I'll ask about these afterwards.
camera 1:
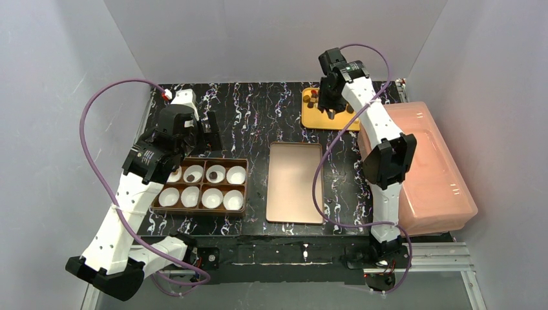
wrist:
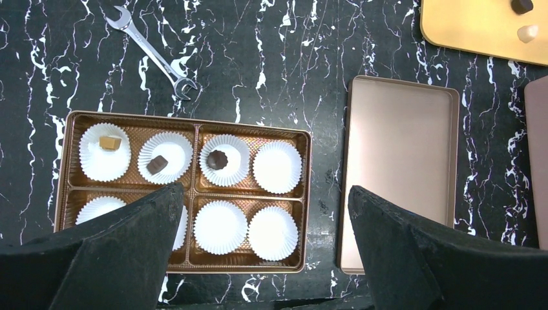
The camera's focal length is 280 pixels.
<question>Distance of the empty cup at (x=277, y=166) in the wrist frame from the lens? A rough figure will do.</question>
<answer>410 mm.</answer>
